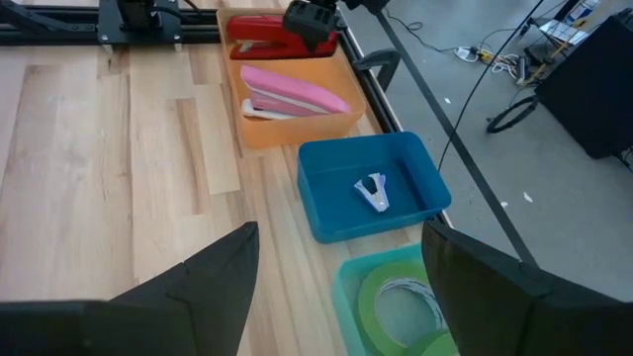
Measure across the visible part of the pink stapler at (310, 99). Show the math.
Actual size ≈ 14.9 cm
Edges: (249, 90), (348, 106)
Size in pixels = √((348 − 249)² + (106 − 90)²) = 100 px
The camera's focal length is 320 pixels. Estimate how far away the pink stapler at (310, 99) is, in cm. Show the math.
Depth = focal length × actual size ÷ size in pixels = 320 × 14.9 ÷ 100 = 47.7 cm
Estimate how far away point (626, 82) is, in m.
1.702
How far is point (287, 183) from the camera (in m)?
0.461
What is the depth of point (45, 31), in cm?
48.8
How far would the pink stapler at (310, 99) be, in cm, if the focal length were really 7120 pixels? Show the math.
Depth = focal length × actual size ÷ size in pixels = 7120 × 14.9 ÷ 100 = 1060.9 cm
